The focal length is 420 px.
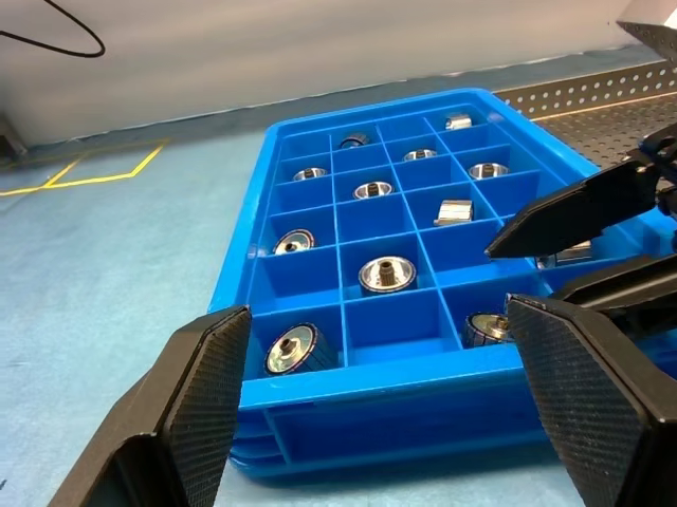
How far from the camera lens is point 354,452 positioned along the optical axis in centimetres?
16.4

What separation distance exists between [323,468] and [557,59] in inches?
27.18

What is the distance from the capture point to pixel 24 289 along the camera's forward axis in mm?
327

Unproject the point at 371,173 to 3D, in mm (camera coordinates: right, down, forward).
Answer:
(25, -66, 329)

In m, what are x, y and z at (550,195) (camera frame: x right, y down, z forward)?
(0.099, -0.029, 0.194)

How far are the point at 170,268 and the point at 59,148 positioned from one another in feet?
1.617

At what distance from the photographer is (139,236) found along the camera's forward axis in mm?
367

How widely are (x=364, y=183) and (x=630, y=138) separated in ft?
0.902

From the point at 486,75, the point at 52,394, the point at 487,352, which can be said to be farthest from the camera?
the point at 486,75

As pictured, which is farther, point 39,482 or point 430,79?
point 430,79

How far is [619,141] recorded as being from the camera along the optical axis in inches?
15.67

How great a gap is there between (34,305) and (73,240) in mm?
94

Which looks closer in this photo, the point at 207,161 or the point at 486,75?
the point at 207,161

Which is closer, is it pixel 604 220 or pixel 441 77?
pixel 604 220

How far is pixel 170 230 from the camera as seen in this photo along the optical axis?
1.211 ft

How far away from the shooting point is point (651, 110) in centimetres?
44.7

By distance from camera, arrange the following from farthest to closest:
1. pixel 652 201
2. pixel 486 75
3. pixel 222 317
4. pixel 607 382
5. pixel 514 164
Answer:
pixel 486 75 → pixel 514 164 → pixel 652 201 → pixel 222 317 → pixel 607 382

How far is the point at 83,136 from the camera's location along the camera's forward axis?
0.705 m

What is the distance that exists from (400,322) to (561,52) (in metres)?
0.627

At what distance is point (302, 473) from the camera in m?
0.177

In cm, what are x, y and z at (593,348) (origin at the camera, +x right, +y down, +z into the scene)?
(4.4, 1.6, 7.2)

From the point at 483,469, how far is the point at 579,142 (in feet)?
1.201

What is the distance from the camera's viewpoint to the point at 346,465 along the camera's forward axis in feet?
0.558
